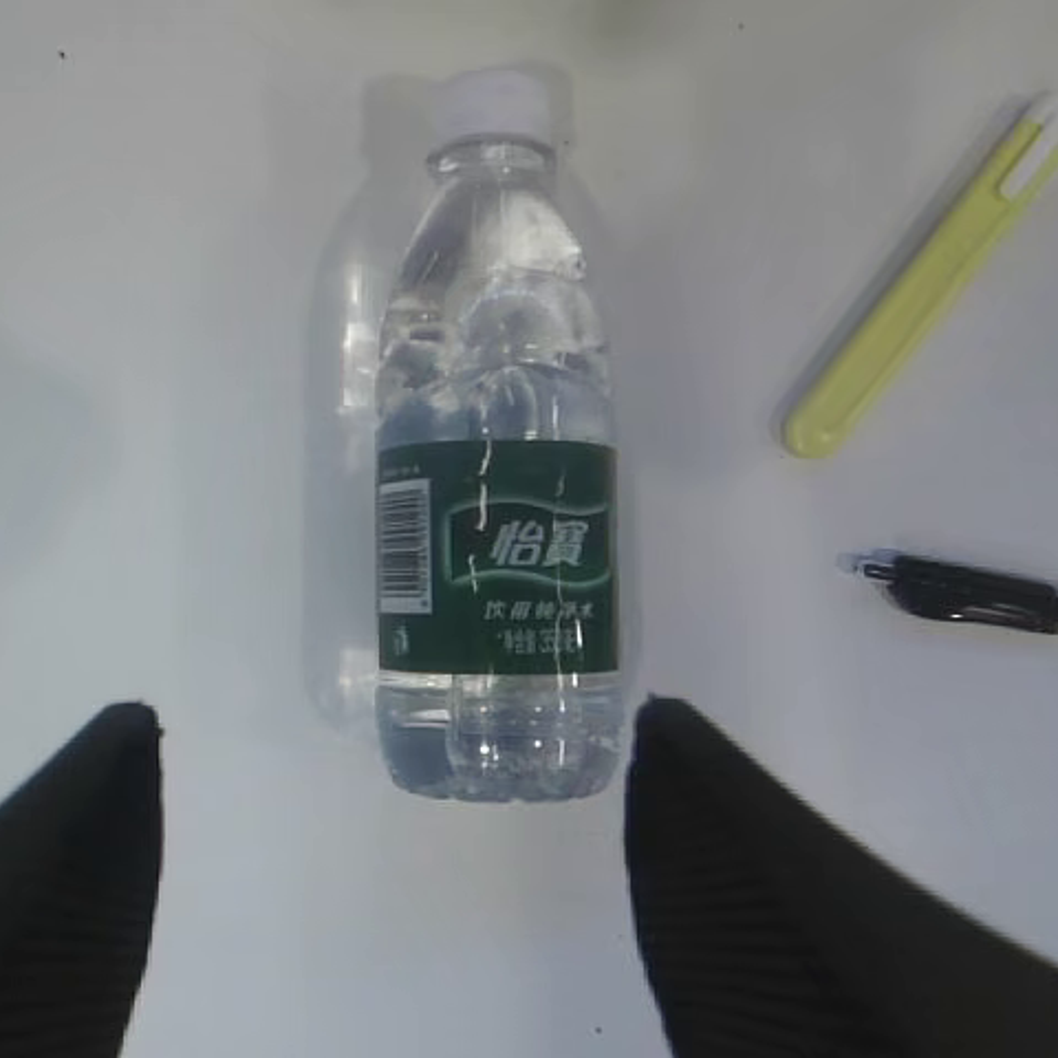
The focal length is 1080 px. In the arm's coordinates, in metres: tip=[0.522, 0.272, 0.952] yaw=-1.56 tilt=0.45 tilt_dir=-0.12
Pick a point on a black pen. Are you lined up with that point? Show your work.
Black pen: at (935, 589)
Going straight down, the gripper lands at: (343, 659)
Gap right in the image ≈ 0.163 m
Gap up in the image ≈ 0.021 m
Image right, in the arm's axes = (cos(yaw), sin(yaw)) = (cos(-1.56), sin(-1.56)) = (0.011, -1.000)
Image up, in the arm's axes = (-sin(yaw), cos(yaw)) = (1.000, 0.011)
Move = gap right × image right + gap up × image up = 0.163 × (0.011, -1.000) + 0.021 × (1.000, 0.011) = (0.023, -0.163) m
Goal = tip + move = (0.522, 0.272) + (0.023, -0.163) = (0.545, 0.109) m
Distance to move = √(0.023² + (-0.163)²) = 0.165 m
Lined up (within 0.02 m)? 0.165 ≥ 0.02, so no
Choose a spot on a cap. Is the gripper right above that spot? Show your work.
Cap: at (486, 100)
Going straight down, the gripper lands at: (343, 659)
Gap right in the image ≈ 0.032 m
Gap up in the image ≈ 0.142 m
Image right, in the arm's axes = (cos(yaw), sin(yaw)) = (cos(-1.56), sin(-1.56)) = (0.011, -1.000)
Image up, in the arm's axes = (-sin(yaw), cos(yaw)) = (1.000, 0.011)
Move = gap right × image right + gap up × image up = 0.032 × (0.011, -1.000) + 0.142 × (1.000, 0.011) = (0.142, -0.030) m
Goal = tip + move = (0.522, 0.272) + (0.142, -0.030) = (0.664, 0.242) m
Distance to move = √(0.142² + (-0.030)²) = 0.145 m
Lined up (within 0.02 m)? 0.145 ≥ 0.02, so no
